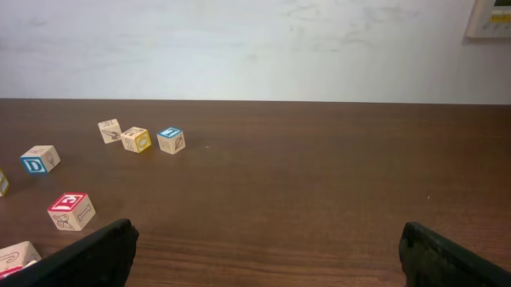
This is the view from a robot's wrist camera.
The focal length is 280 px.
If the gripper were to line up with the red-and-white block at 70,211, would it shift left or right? Looks like left.
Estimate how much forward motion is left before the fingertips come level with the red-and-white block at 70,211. 164 mm along the approach axis.
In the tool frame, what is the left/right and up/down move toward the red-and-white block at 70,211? You'd move 215 mm to the left and 131 mm down.
